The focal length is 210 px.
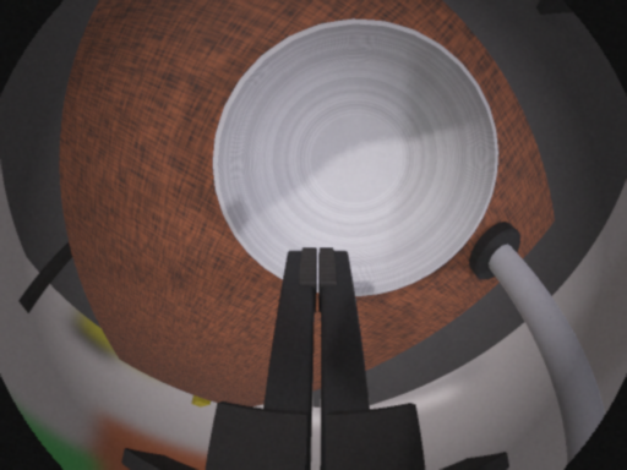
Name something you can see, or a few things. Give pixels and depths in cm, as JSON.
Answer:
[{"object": "bowl", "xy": [356, 152], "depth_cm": 16.2}]

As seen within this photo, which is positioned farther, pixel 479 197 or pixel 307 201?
pixel 307 201

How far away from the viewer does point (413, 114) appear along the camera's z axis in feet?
0.44

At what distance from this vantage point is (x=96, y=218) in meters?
0.19

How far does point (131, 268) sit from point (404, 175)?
1.267ft

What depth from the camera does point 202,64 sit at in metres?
0.12

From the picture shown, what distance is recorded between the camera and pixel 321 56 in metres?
0.10

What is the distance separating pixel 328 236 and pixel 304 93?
12.1 cm

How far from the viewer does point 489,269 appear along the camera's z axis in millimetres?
223

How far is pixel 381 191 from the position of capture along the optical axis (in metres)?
0.18

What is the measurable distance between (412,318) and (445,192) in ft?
0.77

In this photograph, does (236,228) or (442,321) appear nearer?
(236,228)

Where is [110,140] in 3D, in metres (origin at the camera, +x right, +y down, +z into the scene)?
(-0.221, -0.104, 0.140)

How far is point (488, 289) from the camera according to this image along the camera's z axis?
0.28 metres

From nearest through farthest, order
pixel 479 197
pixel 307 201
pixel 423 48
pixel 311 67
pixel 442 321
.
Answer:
pixel 423 48 < pixel 311 67 < pixel 479 197 < pixel 307 201 < pixel 442 321

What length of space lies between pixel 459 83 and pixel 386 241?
0.14 metres

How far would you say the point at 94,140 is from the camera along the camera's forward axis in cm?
13.5

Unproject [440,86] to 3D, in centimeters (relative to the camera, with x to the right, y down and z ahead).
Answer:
(8.5, -10.0, 10.1)
